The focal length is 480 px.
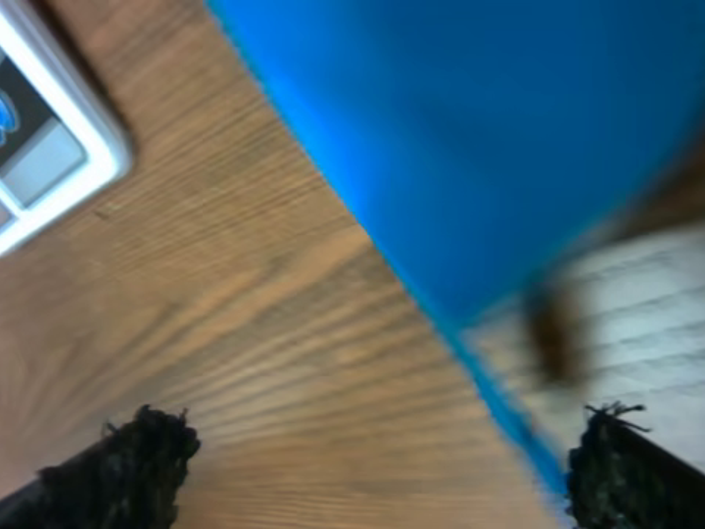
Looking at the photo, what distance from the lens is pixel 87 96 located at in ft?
0.545

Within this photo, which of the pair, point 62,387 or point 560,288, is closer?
point 560,288

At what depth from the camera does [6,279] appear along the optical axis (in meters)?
0.286

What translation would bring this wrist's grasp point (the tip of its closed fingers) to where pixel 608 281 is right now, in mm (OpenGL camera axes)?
(61, 30, -27)

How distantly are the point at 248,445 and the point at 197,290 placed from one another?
0.305 feet

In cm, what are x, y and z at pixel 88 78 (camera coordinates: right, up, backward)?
(-9.1, 6.5, -17.1)

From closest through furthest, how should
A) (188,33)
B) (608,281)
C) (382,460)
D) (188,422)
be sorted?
1. (608,281)
2. (188,33)
3. (382,460)
4. (188,422)

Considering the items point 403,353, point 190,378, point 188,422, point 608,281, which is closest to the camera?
point 608,281

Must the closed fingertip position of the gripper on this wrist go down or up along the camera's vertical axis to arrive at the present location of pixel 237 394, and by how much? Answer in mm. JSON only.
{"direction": "down", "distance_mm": 27}

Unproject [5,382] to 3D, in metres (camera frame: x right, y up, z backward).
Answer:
(-0.256, -0.087, -0.369)

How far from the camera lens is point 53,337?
29.4 centimetres

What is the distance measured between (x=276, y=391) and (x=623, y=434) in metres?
0.160

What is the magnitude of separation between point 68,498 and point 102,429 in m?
0.305

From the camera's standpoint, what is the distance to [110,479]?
0.071 meters

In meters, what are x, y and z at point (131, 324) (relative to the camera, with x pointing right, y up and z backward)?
(-0.109, -0.030, -0.244)

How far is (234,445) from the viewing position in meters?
0.255

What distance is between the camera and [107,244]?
0.221m

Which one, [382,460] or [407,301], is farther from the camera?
[382,460]

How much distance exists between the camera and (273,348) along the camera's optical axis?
0.200 m

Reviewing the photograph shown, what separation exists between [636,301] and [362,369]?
9.9 centimetres

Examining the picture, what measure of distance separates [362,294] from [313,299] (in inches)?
0.84

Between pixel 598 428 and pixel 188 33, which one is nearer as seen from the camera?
pixel 598 428

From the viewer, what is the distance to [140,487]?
8.0cm

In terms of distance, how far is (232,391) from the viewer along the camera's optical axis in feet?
0.757

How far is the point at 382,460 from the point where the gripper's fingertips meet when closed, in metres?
0.118

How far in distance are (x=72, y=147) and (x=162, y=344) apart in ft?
0.343

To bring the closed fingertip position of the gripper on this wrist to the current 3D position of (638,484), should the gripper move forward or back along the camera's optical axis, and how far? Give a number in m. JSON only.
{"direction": "back", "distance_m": 0.024}
